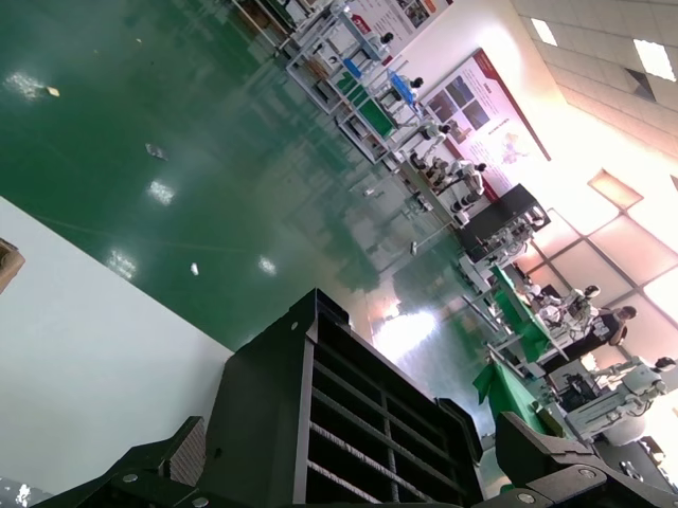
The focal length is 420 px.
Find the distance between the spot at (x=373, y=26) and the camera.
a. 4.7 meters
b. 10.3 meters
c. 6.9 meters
c.

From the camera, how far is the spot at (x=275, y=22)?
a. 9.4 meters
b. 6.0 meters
b.

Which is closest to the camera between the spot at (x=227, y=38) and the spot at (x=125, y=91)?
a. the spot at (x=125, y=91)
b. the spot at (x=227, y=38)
a.

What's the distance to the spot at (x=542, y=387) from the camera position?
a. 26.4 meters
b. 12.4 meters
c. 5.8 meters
c.

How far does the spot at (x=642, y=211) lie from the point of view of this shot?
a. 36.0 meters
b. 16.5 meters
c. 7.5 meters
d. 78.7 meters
c.

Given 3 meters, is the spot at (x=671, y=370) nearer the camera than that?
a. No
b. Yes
a.

